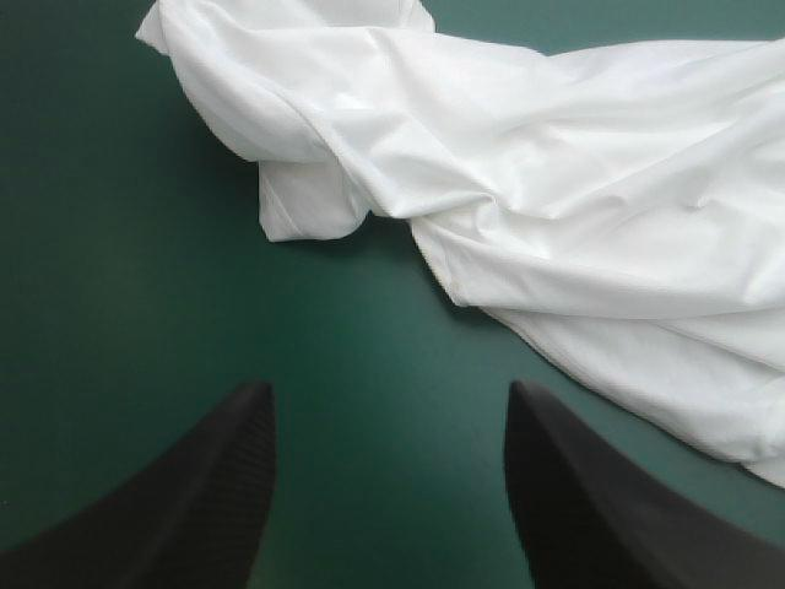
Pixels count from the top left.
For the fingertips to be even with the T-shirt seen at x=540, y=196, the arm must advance 23cm.
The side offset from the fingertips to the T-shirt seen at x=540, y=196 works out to 9cm to the right.
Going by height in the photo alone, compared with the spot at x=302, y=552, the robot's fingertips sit higher.
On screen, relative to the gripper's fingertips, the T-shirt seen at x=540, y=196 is higher.
